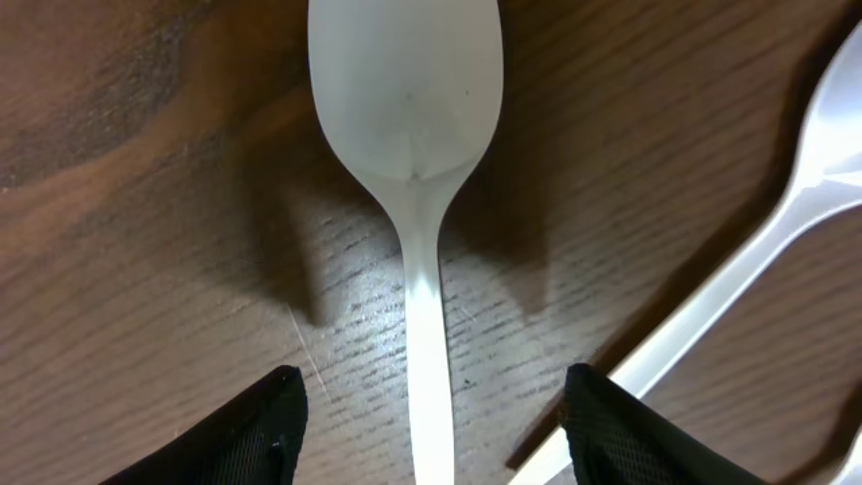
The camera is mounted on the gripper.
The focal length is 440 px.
Determine the lateral and vertical displacement of the end effector required to align it with the white spoon near [407, 93] in the gripper's own frame.
Options: 0.4 cm left, then 6.1 cm down | 0.4 cm left, then 6.1 cm up
Answer:
0.4 cm left, then 6.1 cm up
Range to the white spoon near [407, 93]?
Options: 4.3 cm | 8.9 cm | 2.1 cm
Answer:
8.9 cm
